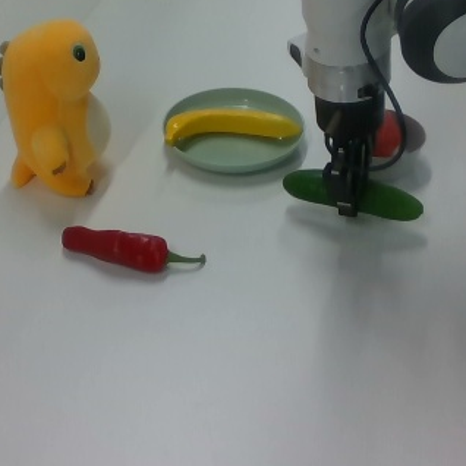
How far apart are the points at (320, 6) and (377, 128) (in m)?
0.175
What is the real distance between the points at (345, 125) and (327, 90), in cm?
5.2
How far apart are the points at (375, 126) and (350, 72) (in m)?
0.092
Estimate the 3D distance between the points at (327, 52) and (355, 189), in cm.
19.4
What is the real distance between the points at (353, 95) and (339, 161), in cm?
8.9
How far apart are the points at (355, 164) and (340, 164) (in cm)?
3.8
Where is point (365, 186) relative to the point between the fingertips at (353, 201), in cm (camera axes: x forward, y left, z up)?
0.9, -1.7, 1.8
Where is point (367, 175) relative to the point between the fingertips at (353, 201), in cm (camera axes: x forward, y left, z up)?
-0.4, -1.5, 3.2
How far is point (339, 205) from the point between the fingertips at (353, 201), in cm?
4.4
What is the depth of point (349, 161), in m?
1.000
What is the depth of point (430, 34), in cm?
80.3
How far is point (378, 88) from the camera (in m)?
0.940
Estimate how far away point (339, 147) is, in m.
0.994
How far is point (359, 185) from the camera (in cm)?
110.0
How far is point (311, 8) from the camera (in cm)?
89.4
